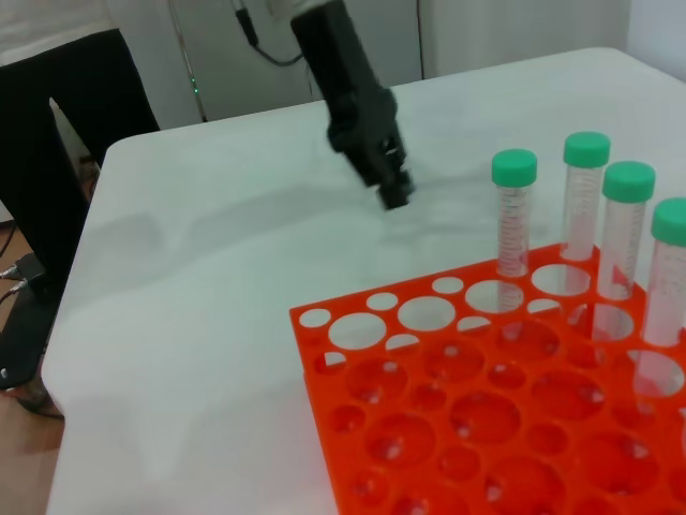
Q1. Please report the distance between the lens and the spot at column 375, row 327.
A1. It's roughly 418 mm from the lens.

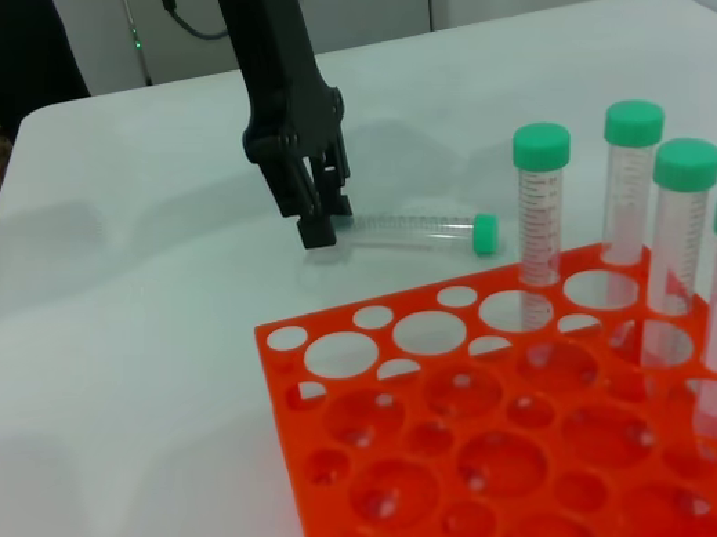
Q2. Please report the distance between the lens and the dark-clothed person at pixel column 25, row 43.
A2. It's roughly 1435 mm from the lens.

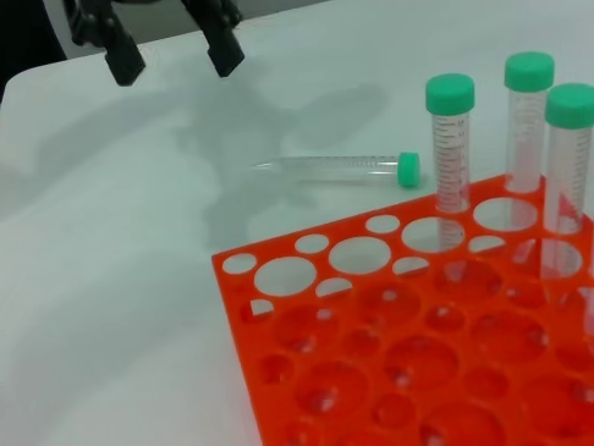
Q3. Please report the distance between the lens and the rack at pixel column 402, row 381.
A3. It's roughly 301 mm from the lens.

